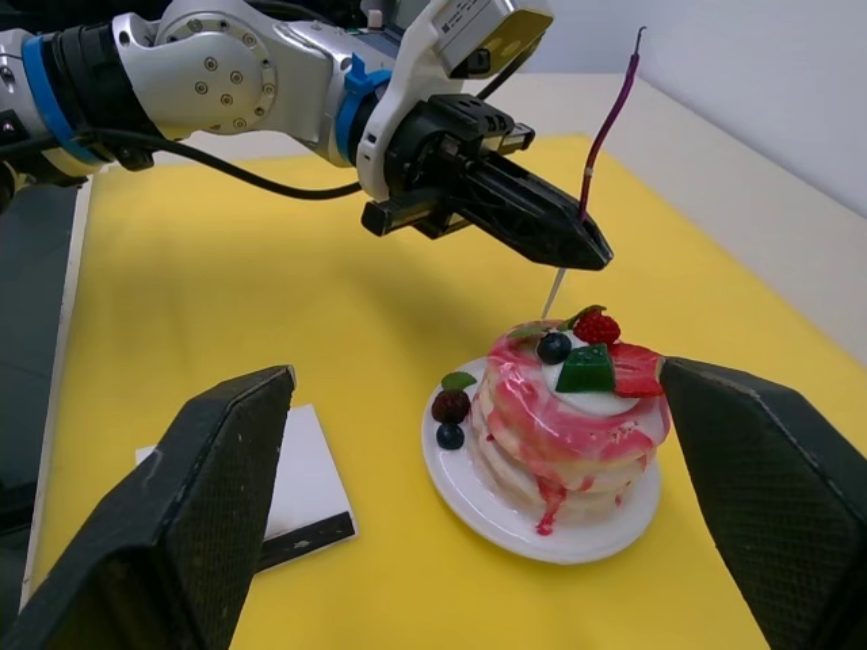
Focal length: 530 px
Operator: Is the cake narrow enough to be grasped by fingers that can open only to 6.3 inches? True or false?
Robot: True
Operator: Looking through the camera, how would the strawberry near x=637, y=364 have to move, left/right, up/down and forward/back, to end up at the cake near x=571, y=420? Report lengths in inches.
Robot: Left: 1.1 inches, down: 0.8 inches, back: 0.3 inches
